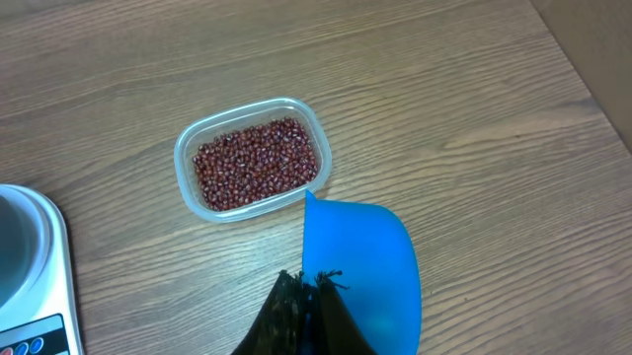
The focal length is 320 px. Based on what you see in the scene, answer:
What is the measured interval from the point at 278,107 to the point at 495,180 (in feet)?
0.988

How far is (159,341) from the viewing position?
1.144 feet

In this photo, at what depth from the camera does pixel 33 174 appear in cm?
39.1

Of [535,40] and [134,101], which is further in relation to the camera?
[535,40]

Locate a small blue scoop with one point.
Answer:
(365, 257)

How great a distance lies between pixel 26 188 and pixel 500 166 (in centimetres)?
58.6

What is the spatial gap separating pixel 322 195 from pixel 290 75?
0.588ft

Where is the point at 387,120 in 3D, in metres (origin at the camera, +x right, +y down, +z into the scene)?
(0.103, -0.076, 0.442)

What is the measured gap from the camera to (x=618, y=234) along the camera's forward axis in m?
0.415

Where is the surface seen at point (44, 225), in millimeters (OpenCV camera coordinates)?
(-290, 54, 342)

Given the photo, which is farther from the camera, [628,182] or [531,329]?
[628,182]

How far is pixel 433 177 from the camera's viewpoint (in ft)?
1.385

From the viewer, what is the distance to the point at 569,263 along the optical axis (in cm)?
40.0

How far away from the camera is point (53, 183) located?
38.9 centimetres

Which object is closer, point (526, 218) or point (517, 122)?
point (526, 218)

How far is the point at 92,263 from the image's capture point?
36.7 centimetres

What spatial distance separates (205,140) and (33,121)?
24.6 cm

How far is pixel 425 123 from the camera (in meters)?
0.444
